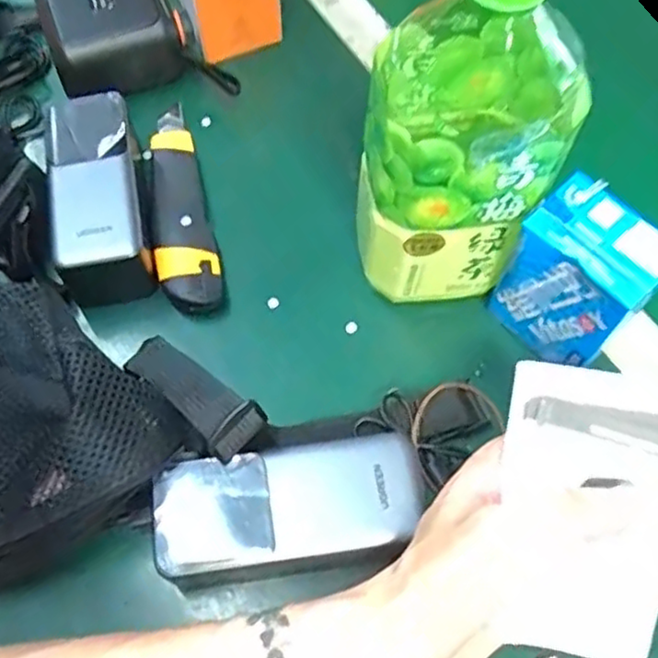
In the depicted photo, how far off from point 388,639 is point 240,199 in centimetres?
28.1

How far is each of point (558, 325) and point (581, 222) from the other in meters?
0.07

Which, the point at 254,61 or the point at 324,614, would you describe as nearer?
the point at 324,614

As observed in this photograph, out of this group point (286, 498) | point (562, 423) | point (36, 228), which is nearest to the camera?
point (562, 423)

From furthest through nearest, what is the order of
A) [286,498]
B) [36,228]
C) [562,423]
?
[36,228] > [286,498] > [562,423]

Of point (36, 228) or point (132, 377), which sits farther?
point (36, 228)

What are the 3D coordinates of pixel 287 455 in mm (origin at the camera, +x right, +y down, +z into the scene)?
(-21, 62, 340)

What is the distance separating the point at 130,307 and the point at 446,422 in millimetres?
204

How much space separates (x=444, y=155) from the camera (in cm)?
29.6

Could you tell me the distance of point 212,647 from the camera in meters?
0.29

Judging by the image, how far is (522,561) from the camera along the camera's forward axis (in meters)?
0.29

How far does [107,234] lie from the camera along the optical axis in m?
0.39

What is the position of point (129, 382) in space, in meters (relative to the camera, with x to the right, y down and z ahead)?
(-0.104, 0.028, 0.354)

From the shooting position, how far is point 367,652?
287 millimetres

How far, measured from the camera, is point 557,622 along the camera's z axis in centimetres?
29.8

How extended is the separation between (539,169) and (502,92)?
0.07m

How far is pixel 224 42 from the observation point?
49.1 centimetres

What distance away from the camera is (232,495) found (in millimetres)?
329

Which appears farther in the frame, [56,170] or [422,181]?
[56,170]

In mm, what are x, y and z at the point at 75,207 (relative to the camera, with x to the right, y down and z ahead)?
(-151, -73, 400)

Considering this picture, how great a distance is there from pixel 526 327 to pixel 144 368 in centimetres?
21.6

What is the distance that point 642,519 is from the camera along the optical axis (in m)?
0.29

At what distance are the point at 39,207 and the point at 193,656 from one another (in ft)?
0.89
